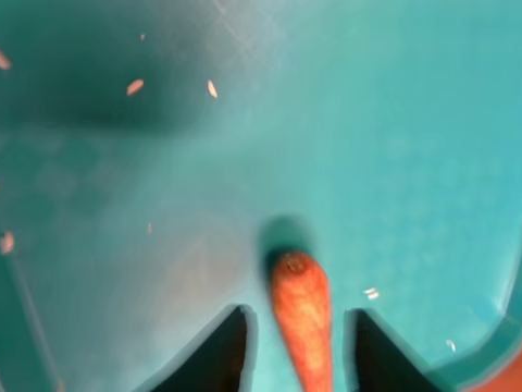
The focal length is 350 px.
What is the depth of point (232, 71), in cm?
13.2
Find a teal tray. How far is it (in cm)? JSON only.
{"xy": [383, 145], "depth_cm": 16.8}
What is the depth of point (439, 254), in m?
0.210
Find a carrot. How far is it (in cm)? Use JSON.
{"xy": [301, 303], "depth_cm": 15.2}
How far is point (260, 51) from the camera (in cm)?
13.2
